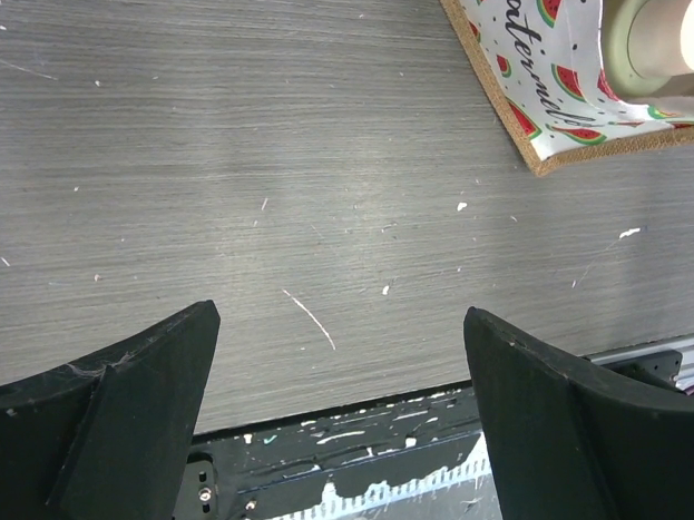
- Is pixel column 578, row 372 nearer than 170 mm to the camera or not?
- yes
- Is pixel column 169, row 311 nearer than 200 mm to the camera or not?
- no
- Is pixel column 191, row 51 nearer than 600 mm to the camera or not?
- yes
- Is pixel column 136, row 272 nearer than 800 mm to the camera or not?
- yes
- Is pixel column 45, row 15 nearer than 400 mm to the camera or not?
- yes
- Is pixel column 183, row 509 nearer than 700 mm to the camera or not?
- yes
